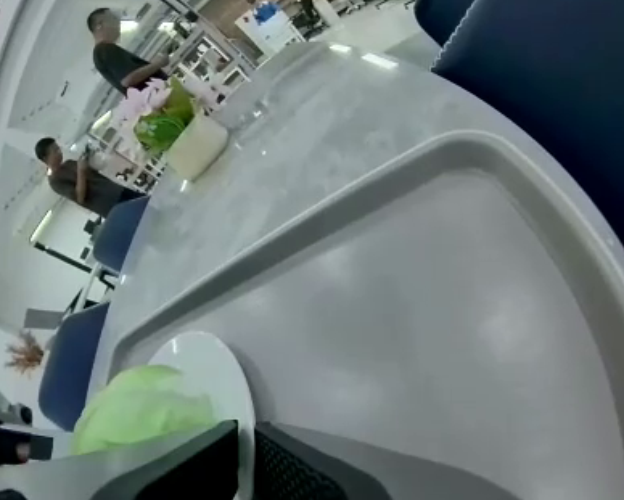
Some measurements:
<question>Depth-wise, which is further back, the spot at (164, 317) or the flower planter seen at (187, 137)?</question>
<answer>the flower planter seen at (187, 137)</answer>
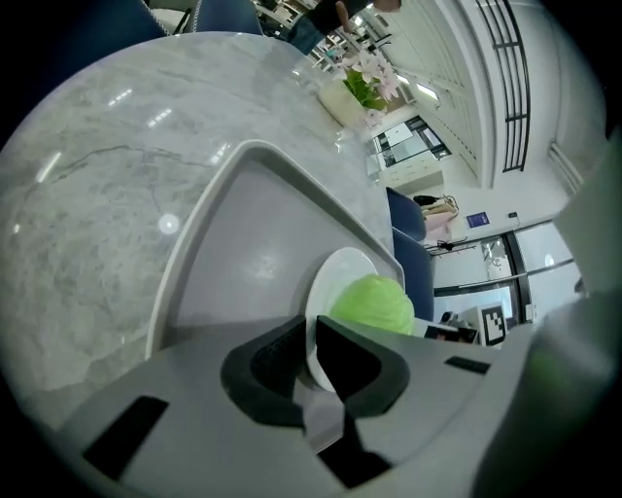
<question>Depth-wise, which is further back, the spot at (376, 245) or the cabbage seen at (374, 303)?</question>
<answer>the spot at (376, 245)</answer>
